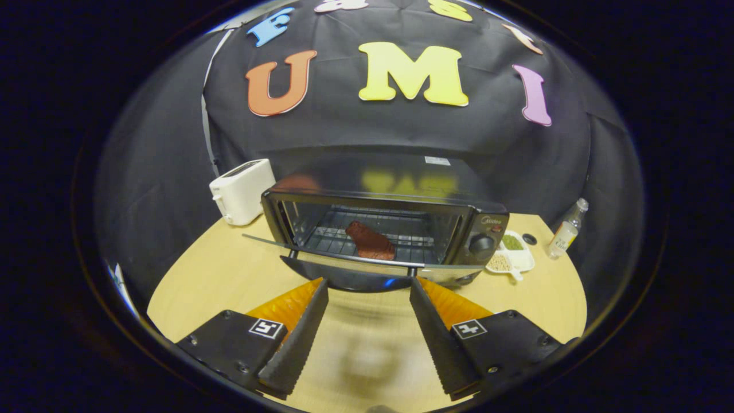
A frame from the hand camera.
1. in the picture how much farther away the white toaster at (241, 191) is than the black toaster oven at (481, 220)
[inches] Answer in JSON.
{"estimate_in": 8.9}
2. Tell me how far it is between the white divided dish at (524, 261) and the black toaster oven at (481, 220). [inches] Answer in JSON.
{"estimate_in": 10.7}
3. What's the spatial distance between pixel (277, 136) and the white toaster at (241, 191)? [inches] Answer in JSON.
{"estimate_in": 11.3}
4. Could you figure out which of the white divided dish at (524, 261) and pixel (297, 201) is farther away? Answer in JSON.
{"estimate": "white divided dish at (524, 261)"}
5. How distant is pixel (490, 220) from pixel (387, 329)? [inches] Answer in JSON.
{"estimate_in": 9.1}
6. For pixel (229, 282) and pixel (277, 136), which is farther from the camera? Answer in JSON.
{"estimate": "pixel (277, 136)"}
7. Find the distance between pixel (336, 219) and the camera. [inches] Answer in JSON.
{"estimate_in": 16.2}
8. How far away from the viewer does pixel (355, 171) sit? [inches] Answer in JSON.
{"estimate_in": 12.0}
